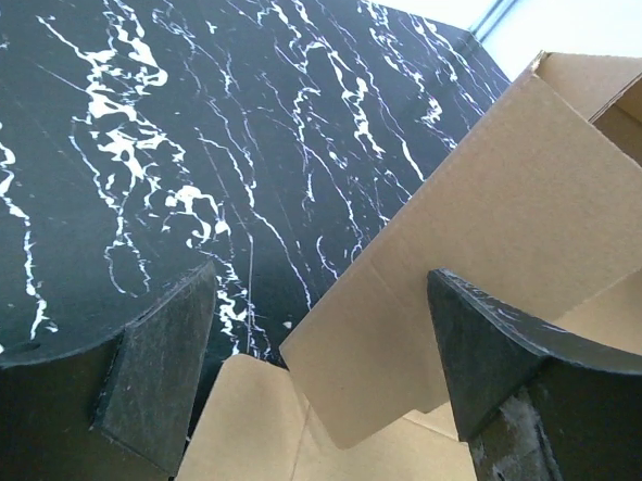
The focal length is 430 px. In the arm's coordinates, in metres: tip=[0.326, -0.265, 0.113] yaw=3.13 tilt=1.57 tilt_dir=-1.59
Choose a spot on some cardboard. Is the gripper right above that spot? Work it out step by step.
Cardboard: pixel (548, 210)
Where the gripper would land: (244, 362)
Offset right in the image ≈ 0.043 m
Offset up in the image ≈ 0.001 m
Image right, in the arm's axes = (cos(yaw), sin(yaw)) = (cos(3.13), sin(3.13)) = (-1.000, 0.012)
Image up, in the arm's axes = (-sin(yaw), cos(yaw)) = (-0.012, -1.000)
Move = offset right × image right + offset up × image up = 0.043 × (-1.000, 0.012) + 0.001 × (-0.012, -1.000) = (-0.043, 0.000) m
Target = tip + move = (0.326, -0.265) + (-0.043, 0.000) = (0.283, -0.265) m
Distance to move = √((-0.043)² + 0.000²) = 0.043 m
Lined up (within 0.02 m)? 0.043 ≥ 0.02, so no
